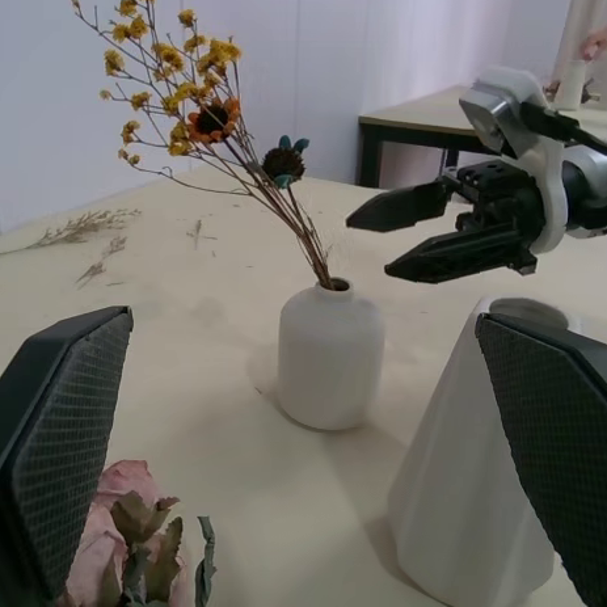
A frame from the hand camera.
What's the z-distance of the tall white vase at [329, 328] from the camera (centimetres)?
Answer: About 32.6 cm.
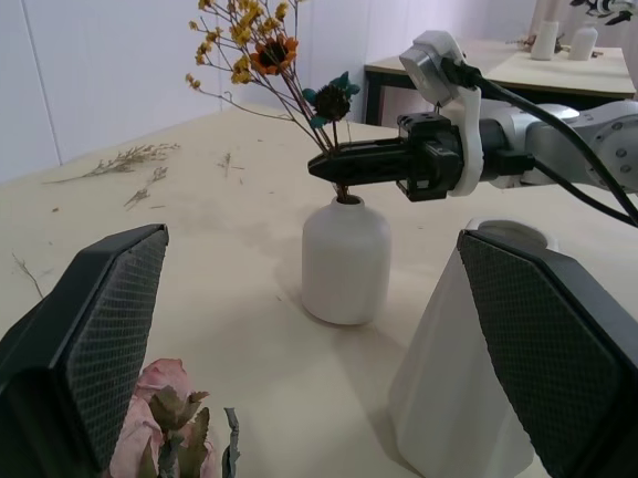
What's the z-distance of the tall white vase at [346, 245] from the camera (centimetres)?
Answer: About 31.9 cm.
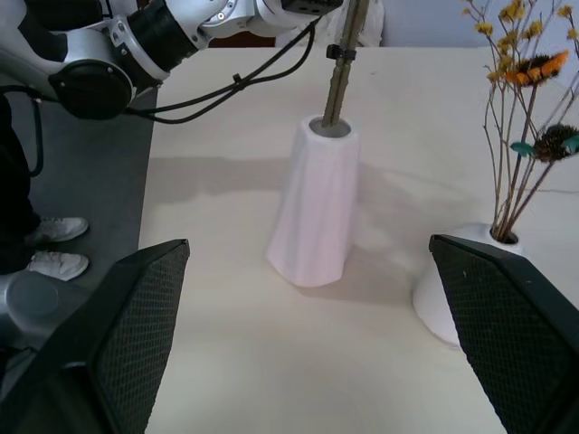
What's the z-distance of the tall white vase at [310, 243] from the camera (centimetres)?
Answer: About 28.2 cm.
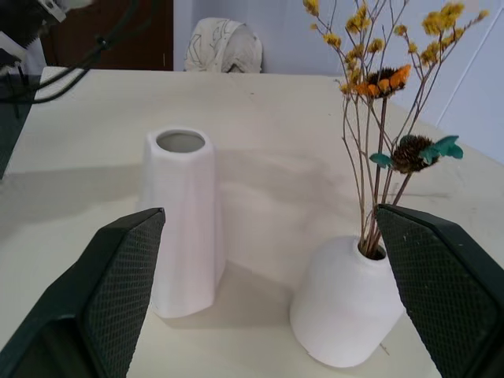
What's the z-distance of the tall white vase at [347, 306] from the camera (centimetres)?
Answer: About 20.7 cm.
